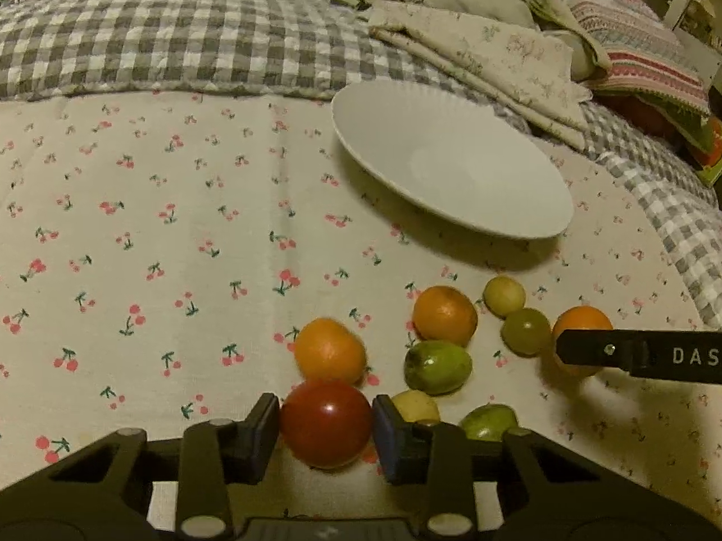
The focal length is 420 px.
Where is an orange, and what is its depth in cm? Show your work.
Position in the image: (326, 349)
Opposite edges: (294, 346), (365, 353)
Span in the image = sqrt((365 - 294)**2 + (353 - 346)**2) = 71 px
Actual span ~ 3.3 cm
Distance from the camera = focal length * actual span / span in the image = 420 * 3.3 / 71 = 19.5 cm
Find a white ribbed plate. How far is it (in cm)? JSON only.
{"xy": [442, 149], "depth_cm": 35.5}
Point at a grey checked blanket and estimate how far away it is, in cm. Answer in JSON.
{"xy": [136, 25], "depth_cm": 30.4}
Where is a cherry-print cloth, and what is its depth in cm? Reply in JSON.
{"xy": [92, 266], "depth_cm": 21.2}
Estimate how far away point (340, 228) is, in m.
0.269
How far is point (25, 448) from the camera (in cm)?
14.6
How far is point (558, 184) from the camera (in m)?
0.318
